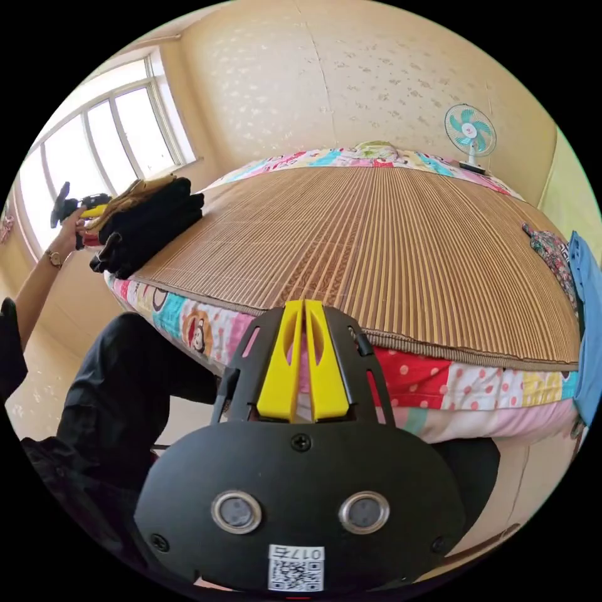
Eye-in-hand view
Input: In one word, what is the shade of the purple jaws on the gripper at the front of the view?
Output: Yellow
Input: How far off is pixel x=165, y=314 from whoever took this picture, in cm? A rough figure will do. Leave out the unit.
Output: 26
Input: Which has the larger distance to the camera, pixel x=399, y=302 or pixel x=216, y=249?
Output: pixel x=216, y=249
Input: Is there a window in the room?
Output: Yes, there is.
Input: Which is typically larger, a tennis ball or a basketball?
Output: A basketball
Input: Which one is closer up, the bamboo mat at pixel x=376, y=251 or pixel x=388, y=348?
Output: pixel x=388, y=348
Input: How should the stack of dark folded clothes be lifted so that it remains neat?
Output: Support the stack from underneath and keep it level while lifting.
